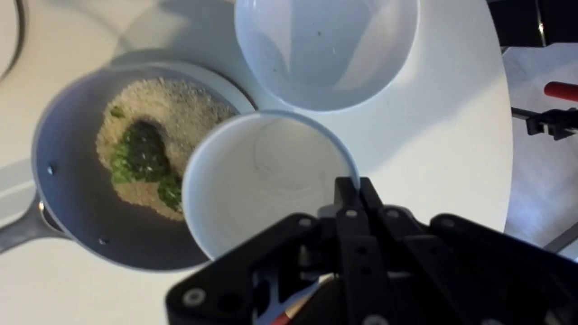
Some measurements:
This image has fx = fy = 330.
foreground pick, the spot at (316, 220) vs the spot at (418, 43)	the spot at (316, 220)
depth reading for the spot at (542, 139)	1298 mm
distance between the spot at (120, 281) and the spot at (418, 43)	505 mm
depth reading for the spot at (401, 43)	341 mm
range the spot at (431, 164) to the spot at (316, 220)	357 mm
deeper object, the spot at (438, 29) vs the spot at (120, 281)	the spot at (120, 281)
